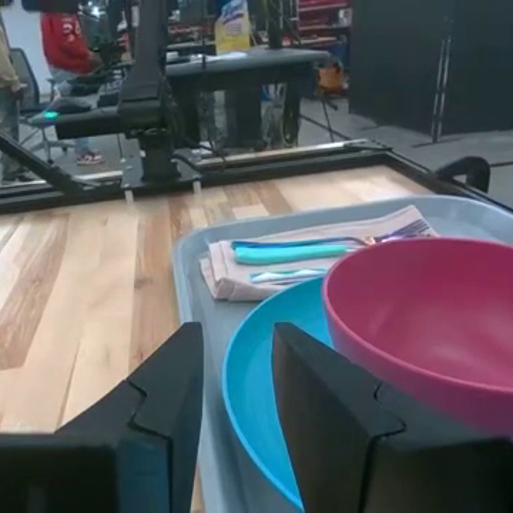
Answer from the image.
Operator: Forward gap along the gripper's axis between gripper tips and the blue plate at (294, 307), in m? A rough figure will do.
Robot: 0.23 m ahead.
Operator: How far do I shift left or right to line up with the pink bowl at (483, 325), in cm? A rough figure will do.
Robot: Should be 18 cm to the right.
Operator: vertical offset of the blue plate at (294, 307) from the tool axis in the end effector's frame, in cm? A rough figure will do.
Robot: The gripper should go 10 cm down.
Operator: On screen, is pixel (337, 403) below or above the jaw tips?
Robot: In the shot, pixel (337, 403) is below the jaw tips.
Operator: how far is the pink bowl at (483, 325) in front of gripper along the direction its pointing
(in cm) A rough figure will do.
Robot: 17 cm forward.
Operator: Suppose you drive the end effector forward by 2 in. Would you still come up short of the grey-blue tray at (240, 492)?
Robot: Yes
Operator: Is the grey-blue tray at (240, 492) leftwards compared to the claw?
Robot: No
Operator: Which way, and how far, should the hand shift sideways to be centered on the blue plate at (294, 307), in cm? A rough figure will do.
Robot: Looks like 7 cm to the right.
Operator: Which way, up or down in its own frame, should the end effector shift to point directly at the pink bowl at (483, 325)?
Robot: It's down.
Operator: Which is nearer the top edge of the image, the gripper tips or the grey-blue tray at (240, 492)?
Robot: The gripper tips are closer to the top edge than the grey-blue tray at (240, 492).
